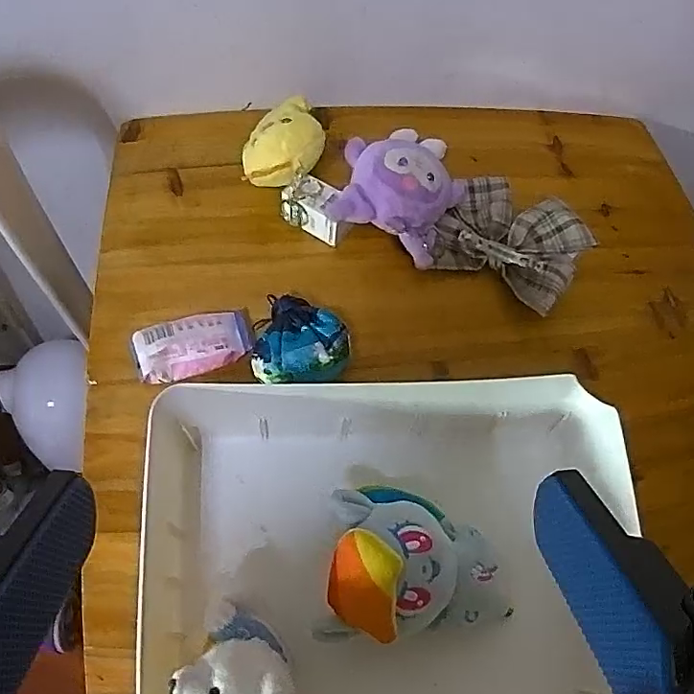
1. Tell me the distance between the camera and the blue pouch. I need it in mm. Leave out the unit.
415
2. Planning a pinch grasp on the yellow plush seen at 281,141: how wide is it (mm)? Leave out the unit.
77
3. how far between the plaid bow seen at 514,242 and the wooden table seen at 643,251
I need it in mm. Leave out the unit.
156
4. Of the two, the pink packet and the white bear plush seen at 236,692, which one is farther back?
pink packet
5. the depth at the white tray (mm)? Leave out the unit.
387
